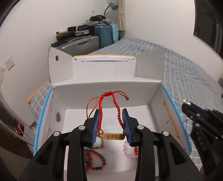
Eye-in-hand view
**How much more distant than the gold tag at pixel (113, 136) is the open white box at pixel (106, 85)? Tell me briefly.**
0.129 meters farther.

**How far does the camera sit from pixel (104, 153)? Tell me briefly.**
0.197 meters, roughly.

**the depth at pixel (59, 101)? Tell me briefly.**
The camera is 0.246 meters from pixel (59, 101).

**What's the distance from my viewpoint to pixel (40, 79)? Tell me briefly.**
It's roughly 0.638 meters from the lens.

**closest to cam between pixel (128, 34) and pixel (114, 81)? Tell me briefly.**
Pretty sure it's pixel (114, 81).

